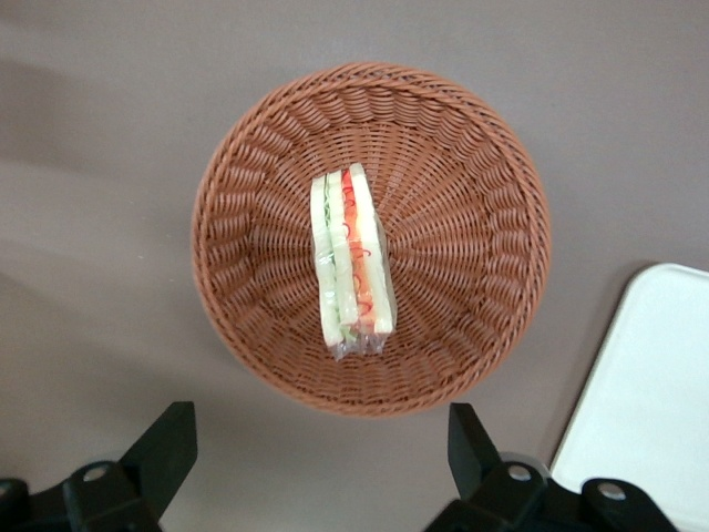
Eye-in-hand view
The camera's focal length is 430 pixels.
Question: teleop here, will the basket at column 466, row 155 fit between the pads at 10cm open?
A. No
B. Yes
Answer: A

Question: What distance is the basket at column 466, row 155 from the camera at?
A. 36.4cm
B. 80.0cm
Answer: A

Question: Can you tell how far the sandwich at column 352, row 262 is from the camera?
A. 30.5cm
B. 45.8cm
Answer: A

